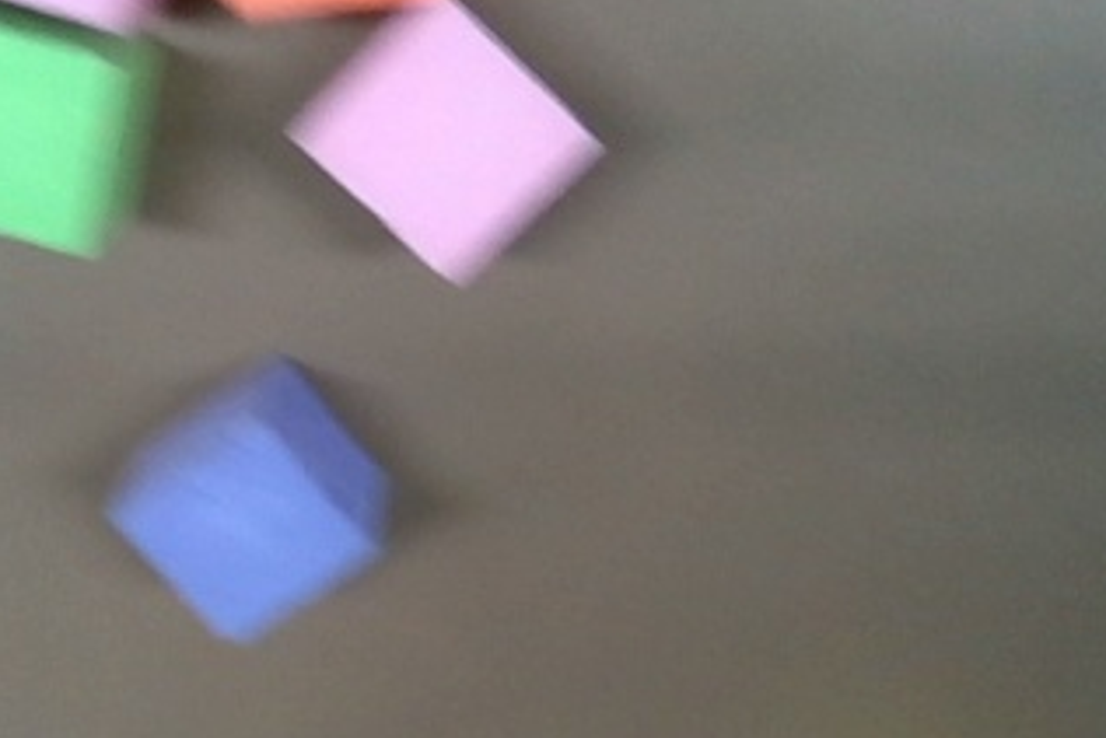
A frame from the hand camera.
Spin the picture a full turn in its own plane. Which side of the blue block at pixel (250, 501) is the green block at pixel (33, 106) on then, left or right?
Left.
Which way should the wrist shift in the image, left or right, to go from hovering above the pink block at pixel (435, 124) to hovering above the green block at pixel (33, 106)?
Left.
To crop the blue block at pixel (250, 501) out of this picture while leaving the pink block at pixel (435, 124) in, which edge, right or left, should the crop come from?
Left.
